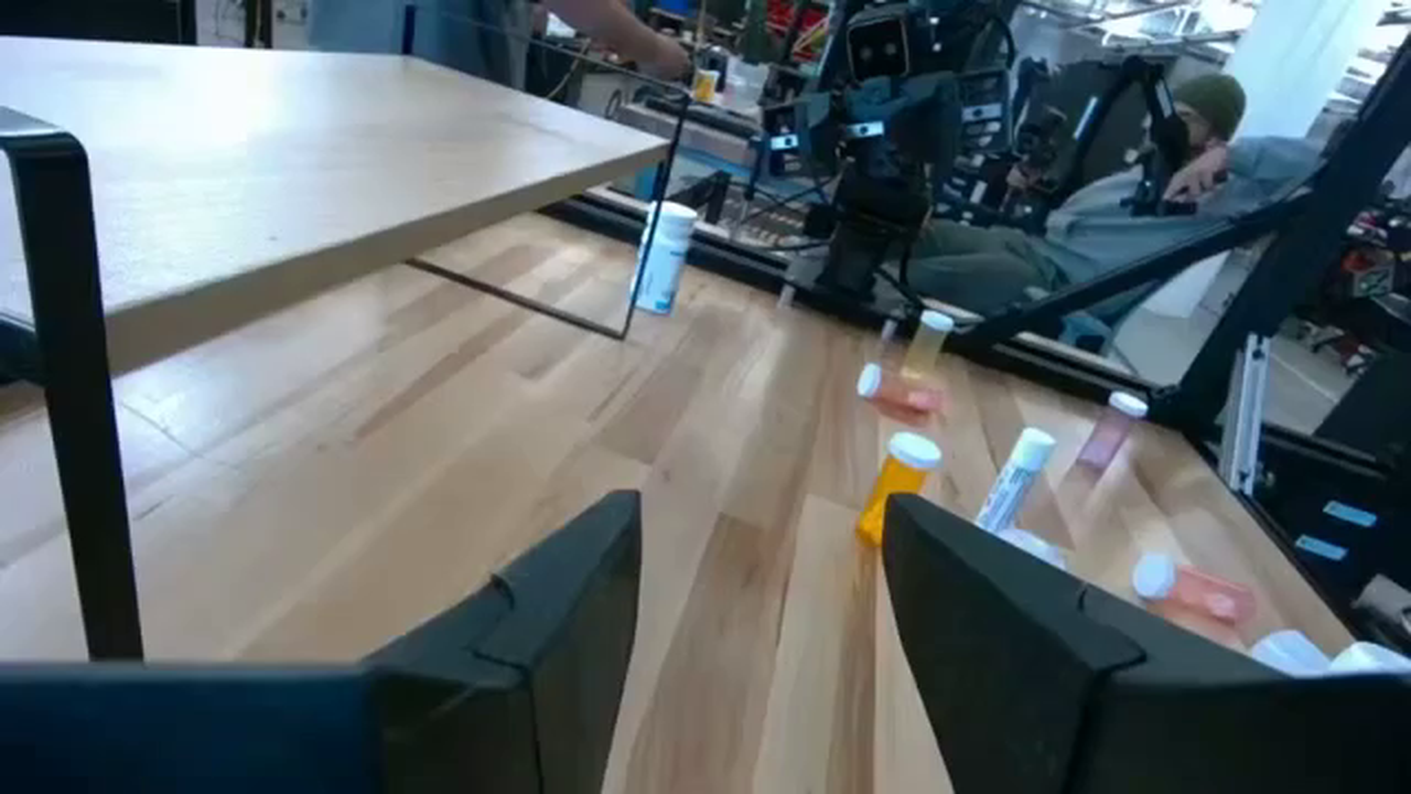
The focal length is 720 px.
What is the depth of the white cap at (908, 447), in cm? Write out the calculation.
Real size ≈ 2.7 cm
Opposite edges: (891, 439), (938, 462)
Size in pixels = √((938 - 891)² + (462 - 439)²) = 52 px
Distance = focal length · real size / size in pixels = 720 · 2.7 / 52 = 37.4 cm
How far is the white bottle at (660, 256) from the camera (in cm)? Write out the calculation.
Real size ≈ 9.0 cm
Opposite edges: (646, 310), (675, 203)
Size in pixels = √((675 - 646)² + (310 - 203)²) = 111 px
Distance = focal length · real size / size in pixels = 720 · 9.0 / 111 = 58.4 cm
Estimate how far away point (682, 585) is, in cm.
32.4
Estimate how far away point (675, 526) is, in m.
0.362
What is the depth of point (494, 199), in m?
0.259
